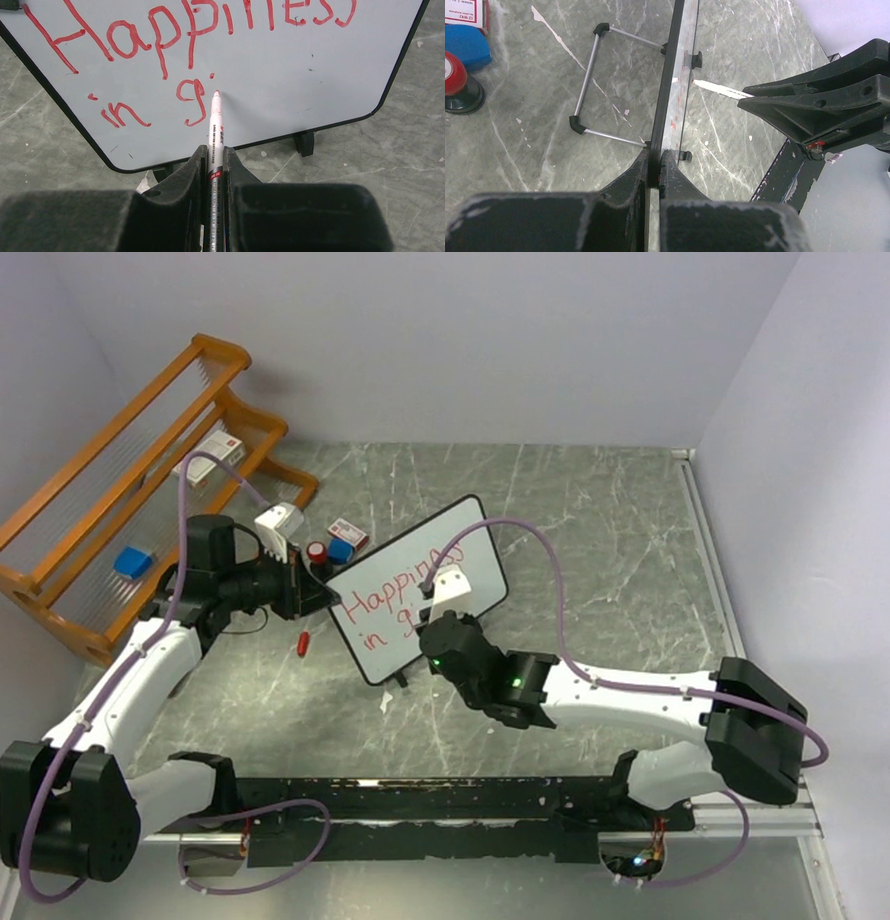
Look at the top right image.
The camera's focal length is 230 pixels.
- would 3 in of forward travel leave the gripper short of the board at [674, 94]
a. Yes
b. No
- b.
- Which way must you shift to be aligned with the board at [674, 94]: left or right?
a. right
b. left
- a.
